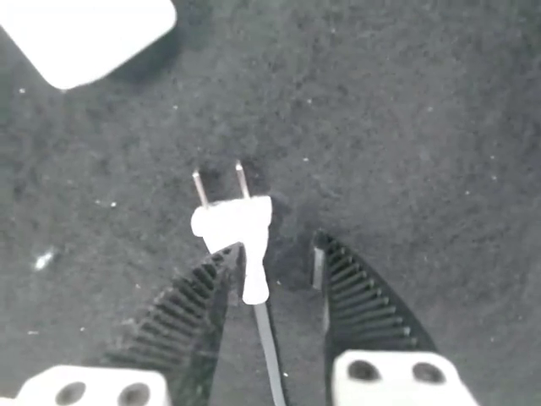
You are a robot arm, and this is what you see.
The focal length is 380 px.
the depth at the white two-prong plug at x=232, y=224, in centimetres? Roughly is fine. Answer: 11 cm.
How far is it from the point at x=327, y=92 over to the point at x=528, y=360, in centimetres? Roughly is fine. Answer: 13 cm.
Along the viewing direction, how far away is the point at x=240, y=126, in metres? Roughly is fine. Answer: 0.10 m.
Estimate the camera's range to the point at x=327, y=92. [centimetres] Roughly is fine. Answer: 10 cm.
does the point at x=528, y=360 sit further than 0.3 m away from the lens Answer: No.
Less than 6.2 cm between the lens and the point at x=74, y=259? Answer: No.
